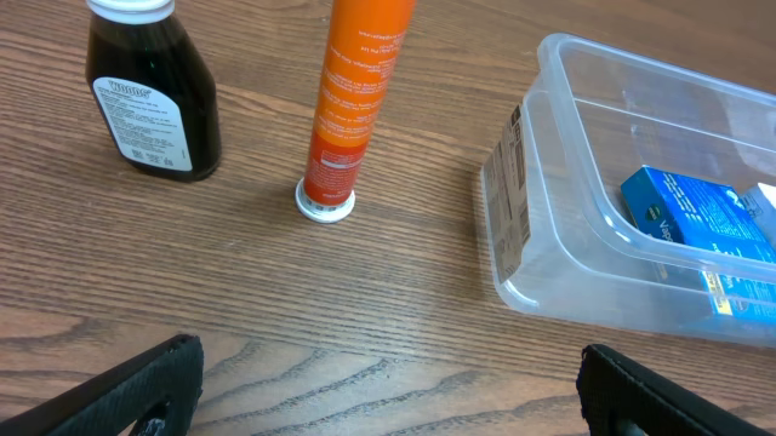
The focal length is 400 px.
- If you listed the objects in the order a Hebrew reader scans a line, which comes first, the tube or the dark bottle at (x=149, y=79)?
- the tube
- Tapping the container at (x=623, y=113) on its right edge sends it which way, toward the centre or away from the centre of the image?
- toward the centre
- In a horizontally mirrored copy of this shot, the tube sits on which side of the dark bottle at (x=149, y=79), right or left?
- left
